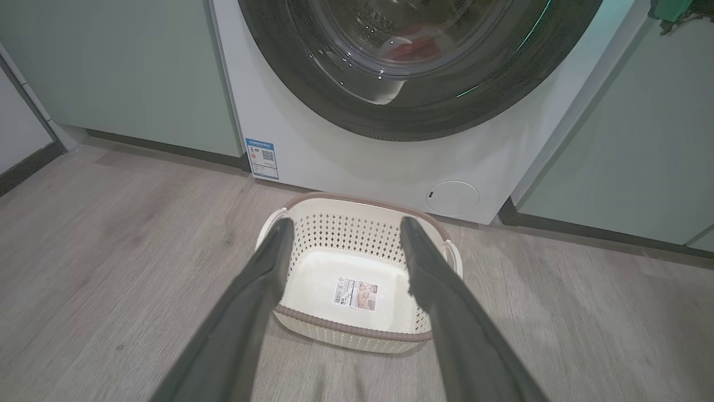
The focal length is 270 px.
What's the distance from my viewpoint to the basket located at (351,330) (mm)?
350mm

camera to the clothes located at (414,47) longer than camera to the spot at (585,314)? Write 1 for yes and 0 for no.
0

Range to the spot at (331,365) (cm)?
44.1cm

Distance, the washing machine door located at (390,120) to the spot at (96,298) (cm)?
65.5cm

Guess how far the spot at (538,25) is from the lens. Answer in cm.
34.0cm

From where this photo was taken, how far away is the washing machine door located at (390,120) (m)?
0.471m

